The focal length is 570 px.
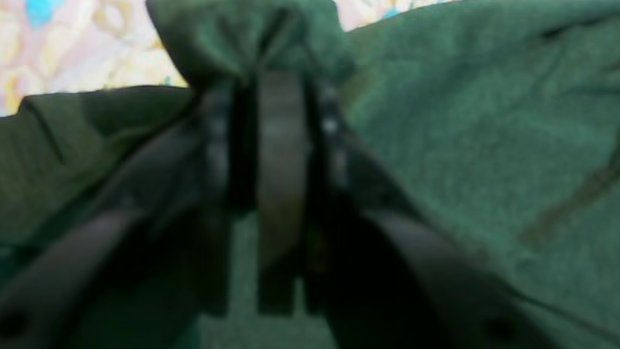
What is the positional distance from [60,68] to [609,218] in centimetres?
21.8

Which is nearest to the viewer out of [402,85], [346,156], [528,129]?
[346,156]

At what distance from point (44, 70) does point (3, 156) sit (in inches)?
1.26

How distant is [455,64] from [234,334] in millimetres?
124

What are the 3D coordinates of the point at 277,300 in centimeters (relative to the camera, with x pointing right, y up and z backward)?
(-0.6, -2.2, -10.2)

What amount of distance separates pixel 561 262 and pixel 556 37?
0.298 ft

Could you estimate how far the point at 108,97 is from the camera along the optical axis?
165 mm

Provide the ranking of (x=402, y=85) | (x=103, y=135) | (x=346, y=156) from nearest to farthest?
(x=346, y=156)
(x=103, y=135)
(x=402, y=85)

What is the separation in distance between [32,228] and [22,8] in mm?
68

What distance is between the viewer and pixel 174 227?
0.09 metres

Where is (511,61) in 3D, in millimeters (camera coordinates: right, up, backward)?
(77, 44, -224)

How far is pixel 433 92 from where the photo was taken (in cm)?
20.6

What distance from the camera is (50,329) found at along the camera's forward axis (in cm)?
6.2

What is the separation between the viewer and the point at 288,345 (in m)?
0.17

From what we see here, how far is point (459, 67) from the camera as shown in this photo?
21.2 cm

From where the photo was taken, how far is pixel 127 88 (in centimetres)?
16.9

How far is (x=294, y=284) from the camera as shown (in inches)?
3.95

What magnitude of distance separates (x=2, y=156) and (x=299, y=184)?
9.4cm

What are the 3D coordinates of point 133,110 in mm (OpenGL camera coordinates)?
(-53, 19, -165)

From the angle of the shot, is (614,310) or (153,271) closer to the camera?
(153,271)

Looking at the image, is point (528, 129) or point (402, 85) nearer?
point (402, 85)

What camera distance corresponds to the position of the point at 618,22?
25.6cm

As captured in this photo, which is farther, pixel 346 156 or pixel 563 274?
pixel 563 274
